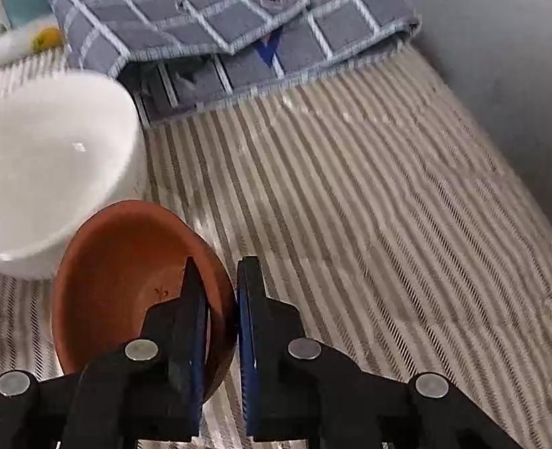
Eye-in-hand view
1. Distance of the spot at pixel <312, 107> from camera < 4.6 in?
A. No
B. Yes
A
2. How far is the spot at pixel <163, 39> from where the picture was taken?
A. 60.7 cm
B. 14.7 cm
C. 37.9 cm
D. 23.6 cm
D
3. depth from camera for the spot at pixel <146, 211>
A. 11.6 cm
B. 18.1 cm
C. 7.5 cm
A
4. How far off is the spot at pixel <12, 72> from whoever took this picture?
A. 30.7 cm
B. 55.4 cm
A
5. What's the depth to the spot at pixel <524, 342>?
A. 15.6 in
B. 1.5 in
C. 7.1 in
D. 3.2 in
C
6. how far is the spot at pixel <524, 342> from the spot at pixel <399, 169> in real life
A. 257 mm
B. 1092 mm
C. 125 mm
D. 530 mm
C
